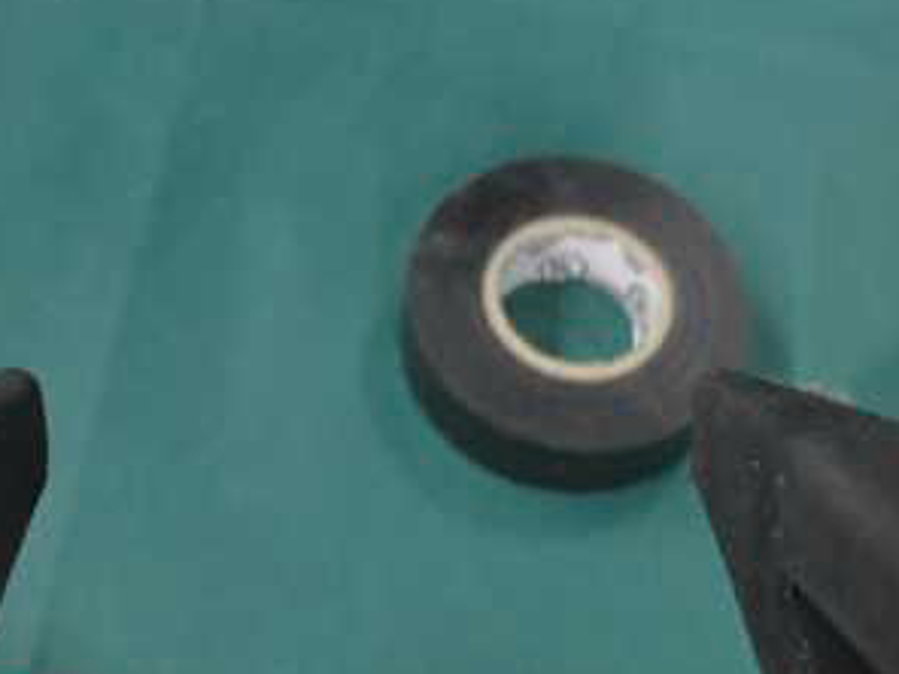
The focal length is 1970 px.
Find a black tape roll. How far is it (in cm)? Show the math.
Pixel: (557, 423)
Endpoints: (405, 323), (745, 323)
Size in pixels = 745 - 405 = 340 px
Actual size: about 6.5 cm
Distance = focal length * actual size / size in pixels = 1970 * 6.5 / 340 = 37.7 cm
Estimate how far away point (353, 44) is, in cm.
42.1
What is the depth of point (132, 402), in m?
0.370
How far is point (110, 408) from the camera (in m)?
0.369
